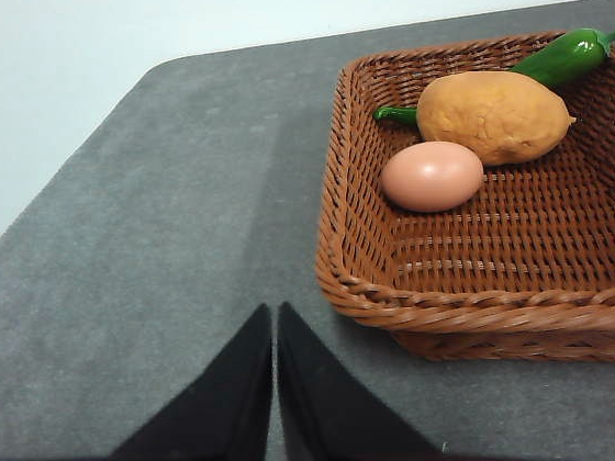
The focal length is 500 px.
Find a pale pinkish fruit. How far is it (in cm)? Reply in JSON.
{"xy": [433, 176], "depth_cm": 29.2}
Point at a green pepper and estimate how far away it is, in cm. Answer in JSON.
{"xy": [569, 54], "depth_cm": 34.2}
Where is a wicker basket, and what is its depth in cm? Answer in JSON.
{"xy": [356, 287], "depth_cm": 20.5}
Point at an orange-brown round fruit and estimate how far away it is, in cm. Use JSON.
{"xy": [491, 117], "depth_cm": 30.8}
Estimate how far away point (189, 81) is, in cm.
65.5
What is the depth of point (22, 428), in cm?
24.8
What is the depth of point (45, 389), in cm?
26.6
